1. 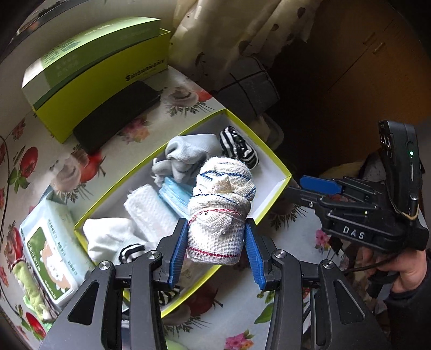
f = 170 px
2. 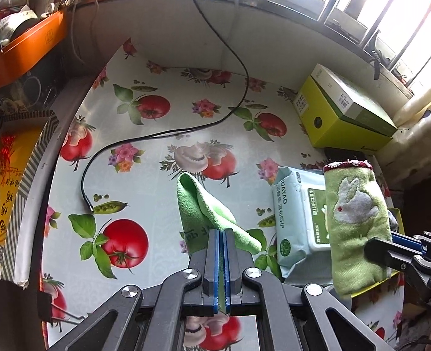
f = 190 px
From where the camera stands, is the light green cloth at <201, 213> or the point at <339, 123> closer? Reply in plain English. It's the light green cloth at <201, 213>.
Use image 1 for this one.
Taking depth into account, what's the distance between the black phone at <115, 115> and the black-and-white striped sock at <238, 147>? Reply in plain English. Close to 20.9 cm.
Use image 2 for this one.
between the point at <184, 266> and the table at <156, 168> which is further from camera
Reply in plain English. My answer is the table at <156, 168>.
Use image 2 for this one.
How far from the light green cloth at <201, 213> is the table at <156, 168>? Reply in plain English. My estimate is 19.0 cm.
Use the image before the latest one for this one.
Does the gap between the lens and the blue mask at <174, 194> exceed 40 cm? No.
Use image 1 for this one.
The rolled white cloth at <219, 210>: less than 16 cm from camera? Yes.
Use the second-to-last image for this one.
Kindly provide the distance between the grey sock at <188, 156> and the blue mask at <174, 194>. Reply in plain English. The distance is about 4.7 cm.
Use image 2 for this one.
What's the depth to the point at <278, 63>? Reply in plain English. Somewhere near 40.4 cm.
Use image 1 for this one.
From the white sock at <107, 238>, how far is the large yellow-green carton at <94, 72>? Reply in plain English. It's about 24.1 cm.
